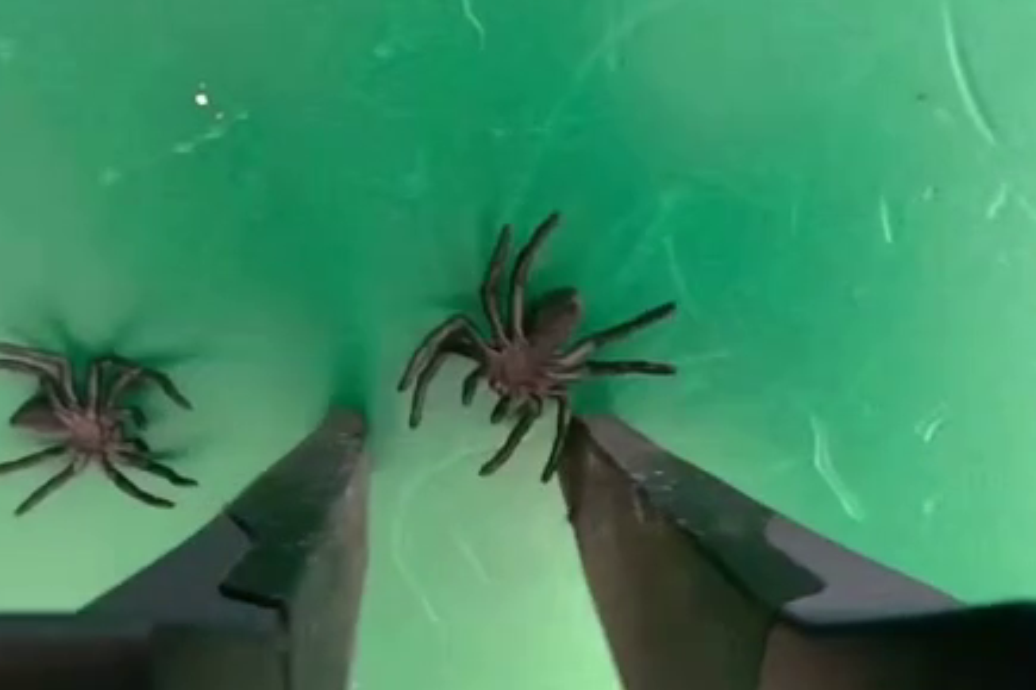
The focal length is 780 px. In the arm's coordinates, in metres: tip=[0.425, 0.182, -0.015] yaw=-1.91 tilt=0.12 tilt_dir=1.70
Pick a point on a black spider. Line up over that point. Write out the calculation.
Black spider: at (527, 350)
Where the gripper would land: (493, 460)
Gap right in the image ≈ 0.004 m
Gap up in the image ≈ 0.018 m
Image right, in the arm's axes = (cos(yaw), sin(yaw)) = (cos(-1.91), sin(-1.91)) = (-0.333, -0.943)
Image up, in the arm's axes = (-sin(yaw), cos(yaw)) = (0.943, -0.333)
Move = gap right × image right + gap up × image up = 0.004 × (-0.333, -0.943) + 0.018 × (0.943, -0.333) = (0.016, -0.010) m
Target = tip + move = (0.425, 0.182) + (0.016, -0.010) = (0.441, 0.172) m
Distance to move = √(0.016² + (-0.010)²) = 0.019 m
Already lined up (within 0.02 m)? 0.019 < 0.02, so yes
